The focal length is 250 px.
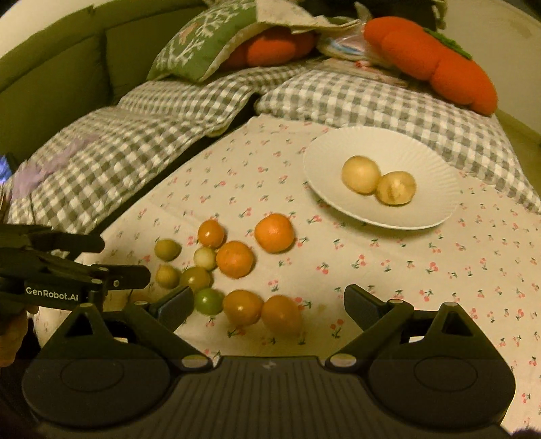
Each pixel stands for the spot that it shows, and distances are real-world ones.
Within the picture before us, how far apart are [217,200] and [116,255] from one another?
16.1 cm

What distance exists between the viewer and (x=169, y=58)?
503 mm

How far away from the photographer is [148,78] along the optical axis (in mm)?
656

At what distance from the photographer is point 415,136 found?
35.7 centimetres

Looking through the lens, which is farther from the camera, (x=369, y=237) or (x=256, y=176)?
(x=256, y=176)

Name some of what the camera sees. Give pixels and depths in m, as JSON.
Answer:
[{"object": "grey checked quilt", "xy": [141, 135], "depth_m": 0.386}, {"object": "green patterned pillow", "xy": [209, 44], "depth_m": 0.443}, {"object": "white plate", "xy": [416, 149], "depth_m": 0.320}]

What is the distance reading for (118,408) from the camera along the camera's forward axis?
0.114 feet

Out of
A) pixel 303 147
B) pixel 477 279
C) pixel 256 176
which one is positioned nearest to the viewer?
pixel 477 279

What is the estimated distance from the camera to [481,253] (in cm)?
23.8

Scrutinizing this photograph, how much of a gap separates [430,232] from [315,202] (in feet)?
0.51

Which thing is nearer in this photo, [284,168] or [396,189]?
[396,189]

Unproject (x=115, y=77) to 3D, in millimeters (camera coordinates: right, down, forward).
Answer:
(-519, -513, 614)

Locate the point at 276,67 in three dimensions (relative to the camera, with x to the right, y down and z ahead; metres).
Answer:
(0.020, -0.431, 0.567)

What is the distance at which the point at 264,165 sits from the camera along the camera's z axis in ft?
1.25

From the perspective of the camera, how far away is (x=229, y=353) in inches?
8.15

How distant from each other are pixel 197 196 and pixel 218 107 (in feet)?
0.71

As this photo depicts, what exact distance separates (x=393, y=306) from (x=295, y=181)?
0.28 metres

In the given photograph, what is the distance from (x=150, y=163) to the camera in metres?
0.37
